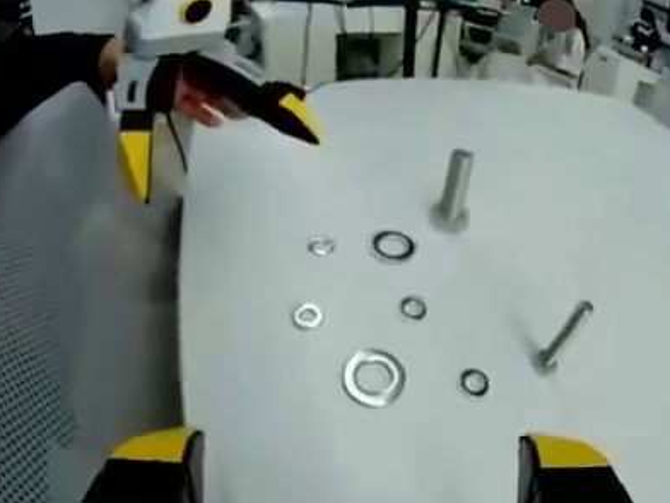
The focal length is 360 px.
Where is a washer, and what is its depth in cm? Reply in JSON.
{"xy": [373, 399], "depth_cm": 19.7}
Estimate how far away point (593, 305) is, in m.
0.242
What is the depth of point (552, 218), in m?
0.317
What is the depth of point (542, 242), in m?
0.292
